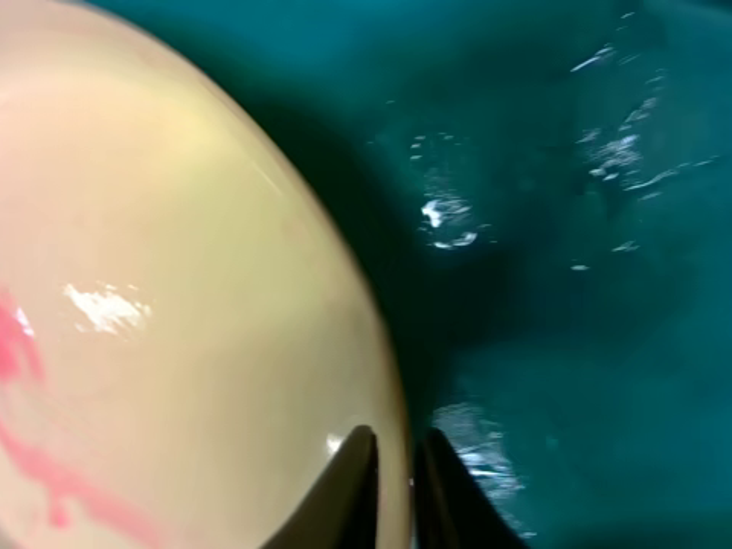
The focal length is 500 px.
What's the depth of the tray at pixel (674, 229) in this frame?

Roughly 99 mm

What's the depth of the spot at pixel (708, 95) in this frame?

Roughly 90 mm

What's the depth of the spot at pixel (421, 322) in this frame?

Roughly 120 mm

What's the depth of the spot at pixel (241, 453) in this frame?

Roughly 129 mm

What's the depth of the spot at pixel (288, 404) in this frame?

Roughly 123 mm

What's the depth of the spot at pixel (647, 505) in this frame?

Roughly 116 mm

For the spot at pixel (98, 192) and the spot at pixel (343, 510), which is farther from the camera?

The spot at pixel (98, 192)

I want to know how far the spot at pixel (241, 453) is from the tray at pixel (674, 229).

Roughly 115 mm

